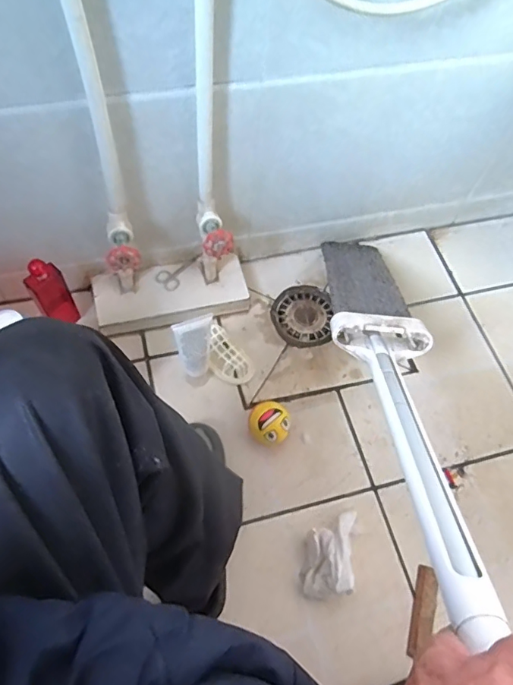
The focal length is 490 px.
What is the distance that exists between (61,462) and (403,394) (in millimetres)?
359

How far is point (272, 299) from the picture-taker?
92.8 centimetres

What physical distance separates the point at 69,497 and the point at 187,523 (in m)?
0.193

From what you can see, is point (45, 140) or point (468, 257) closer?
point (45, 140)

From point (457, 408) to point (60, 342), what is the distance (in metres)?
0.688

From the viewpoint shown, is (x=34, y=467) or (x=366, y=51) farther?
(x=366, y=51)

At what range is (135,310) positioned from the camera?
2.800ft

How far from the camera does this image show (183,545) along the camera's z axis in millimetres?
512

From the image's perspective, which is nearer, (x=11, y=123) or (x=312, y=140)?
(x=11, y=123)

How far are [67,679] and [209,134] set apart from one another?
624 millimetres

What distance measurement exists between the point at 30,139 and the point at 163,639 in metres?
0.603

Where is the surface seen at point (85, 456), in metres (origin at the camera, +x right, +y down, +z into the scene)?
(-0.117, 0.078, 0.336)

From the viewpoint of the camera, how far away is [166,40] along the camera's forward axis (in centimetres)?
57.1

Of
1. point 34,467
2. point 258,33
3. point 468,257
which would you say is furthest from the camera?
point 468,257

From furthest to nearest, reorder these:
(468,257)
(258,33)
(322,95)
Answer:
(468,257) > (322,95) > (258,33)

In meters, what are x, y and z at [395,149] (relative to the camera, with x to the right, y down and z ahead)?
(0.230, -0.318, 0.815)

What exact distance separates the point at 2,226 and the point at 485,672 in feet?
2.642

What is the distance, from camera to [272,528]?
722 mm

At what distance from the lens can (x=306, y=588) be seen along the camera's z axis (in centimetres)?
67.7

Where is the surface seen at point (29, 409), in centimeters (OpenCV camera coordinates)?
(-14.6, 4.3, 31.9)

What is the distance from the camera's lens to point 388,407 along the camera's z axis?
522mm

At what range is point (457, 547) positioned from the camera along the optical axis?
0.353 meters

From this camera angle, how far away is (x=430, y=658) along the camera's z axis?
273 millimetres
